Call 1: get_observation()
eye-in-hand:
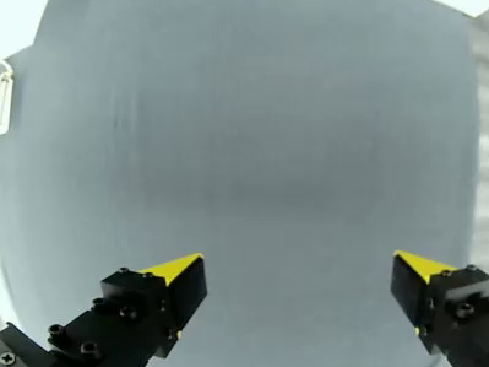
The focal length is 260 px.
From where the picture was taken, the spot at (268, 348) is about 13.8 inches away.
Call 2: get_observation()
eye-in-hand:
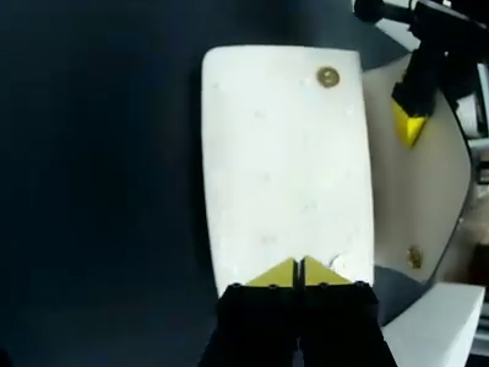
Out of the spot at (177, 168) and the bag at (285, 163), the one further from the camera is the spot at (177, 168).
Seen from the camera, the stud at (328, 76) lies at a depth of 7.7 inches.
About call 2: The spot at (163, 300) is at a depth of 8.4 inches.
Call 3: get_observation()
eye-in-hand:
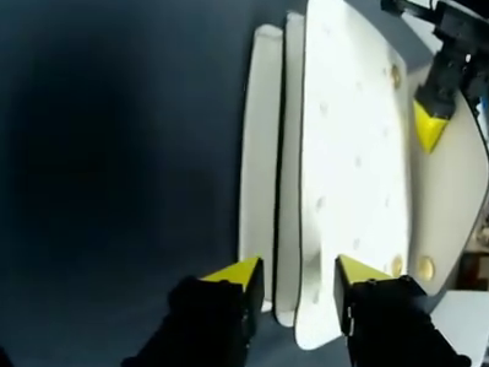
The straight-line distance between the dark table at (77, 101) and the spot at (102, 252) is 2.9 inches.
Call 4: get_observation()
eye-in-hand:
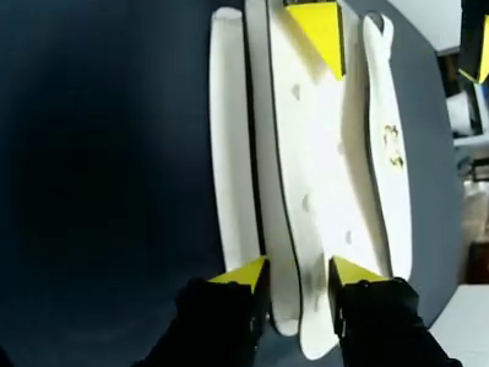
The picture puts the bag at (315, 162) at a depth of 4.5 inches.
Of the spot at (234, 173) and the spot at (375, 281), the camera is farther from the spot at (234, 173).
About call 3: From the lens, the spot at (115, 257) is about 4.7 inches away.
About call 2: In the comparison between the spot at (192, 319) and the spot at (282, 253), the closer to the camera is the spot at (282, 253).
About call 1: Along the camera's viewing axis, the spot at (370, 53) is 11.2 inches out.
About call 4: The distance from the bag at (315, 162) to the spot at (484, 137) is 92.9 inches.
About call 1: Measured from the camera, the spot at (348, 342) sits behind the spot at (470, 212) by 2.1 inches.
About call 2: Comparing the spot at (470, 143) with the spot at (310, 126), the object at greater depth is the spot at (470, 143).
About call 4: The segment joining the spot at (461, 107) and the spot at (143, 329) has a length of 101.3 inches.
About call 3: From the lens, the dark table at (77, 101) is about 4.2 inches away.
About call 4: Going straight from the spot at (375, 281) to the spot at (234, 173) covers 3.5 inches.
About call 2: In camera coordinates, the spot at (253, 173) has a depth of 7.5 inches.
